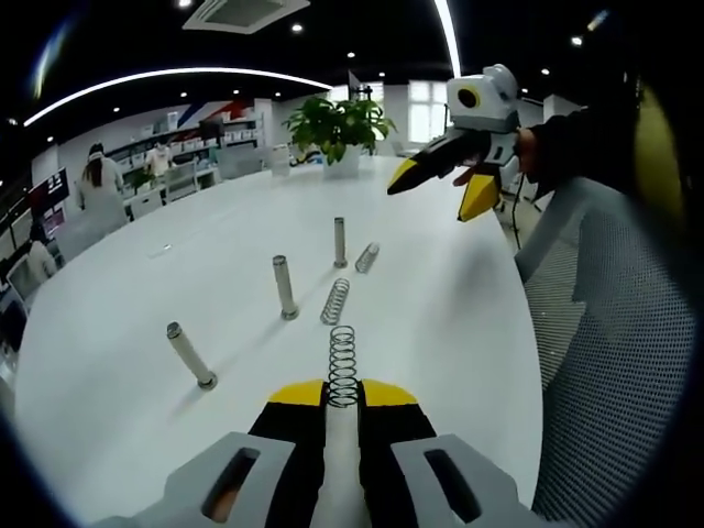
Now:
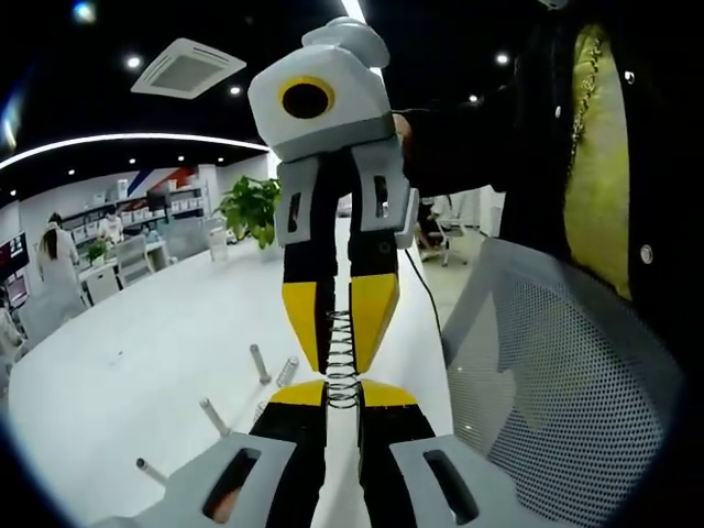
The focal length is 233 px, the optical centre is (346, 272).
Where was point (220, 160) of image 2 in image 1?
[277, 94]
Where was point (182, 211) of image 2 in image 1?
[234, 142]
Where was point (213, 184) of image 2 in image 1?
[269, 117]
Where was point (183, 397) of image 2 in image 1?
[237, 279]
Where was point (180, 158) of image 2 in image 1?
[235, 92]
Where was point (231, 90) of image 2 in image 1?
[293, 27]
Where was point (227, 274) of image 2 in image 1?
[289, 186]
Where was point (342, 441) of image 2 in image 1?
[429, 332]
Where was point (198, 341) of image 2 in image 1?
[259, 232]
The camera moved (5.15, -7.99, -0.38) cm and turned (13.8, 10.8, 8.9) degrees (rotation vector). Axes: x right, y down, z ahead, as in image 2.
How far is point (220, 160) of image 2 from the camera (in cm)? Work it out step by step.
Match in image 1: (277, 94)
Lens distortion: too large to triangulate
Depth by eye ~ 566.6 cm
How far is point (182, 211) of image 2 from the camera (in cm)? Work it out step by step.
Match in image 1: (234, 142)
Lens distortion: too large to triangulate
Depth by eye ~ 475.3 cm
